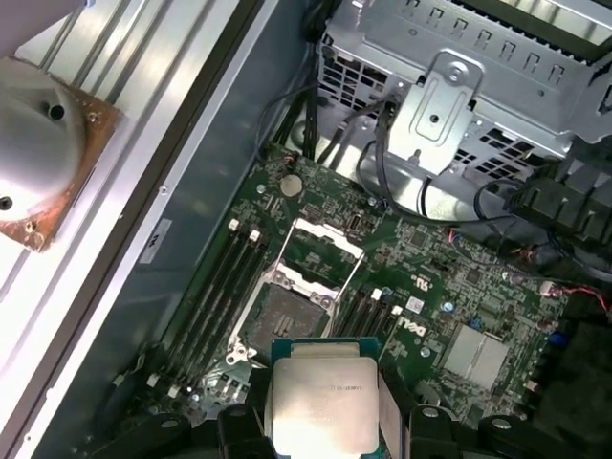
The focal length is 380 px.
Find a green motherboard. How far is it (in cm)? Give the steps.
Location: (307, 258)
Opposite edges: (202, 260), (508, 412)
Size in pixels = √((508 - 202)² + (412 - 260)²) = 342 px
Physical size ≈ 29.7 cm
Distance from the camera = focal length · physical size / size in pixels = 380 · 29.7 / 342 = 33.0 cm
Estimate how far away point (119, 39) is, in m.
0.379
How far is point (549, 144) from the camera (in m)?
0.265
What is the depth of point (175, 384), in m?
0.317
